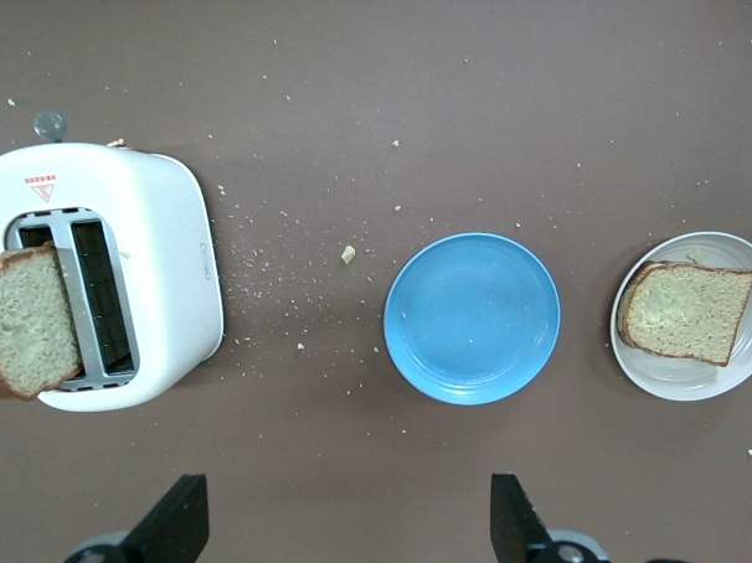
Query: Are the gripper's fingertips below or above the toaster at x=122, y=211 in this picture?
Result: below
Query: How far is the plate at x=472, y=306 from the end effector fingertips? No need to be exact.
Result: 406 mm
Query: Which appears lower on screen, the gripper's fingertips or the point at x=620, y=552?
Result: the point at x=620, y=552
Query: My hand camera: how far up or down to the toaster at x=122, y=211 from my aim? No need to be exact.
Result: 115 mm up
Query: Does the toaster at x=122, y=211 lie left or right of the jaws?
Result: left
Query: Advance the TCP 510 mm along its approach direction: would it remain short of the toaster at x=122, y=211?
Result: no
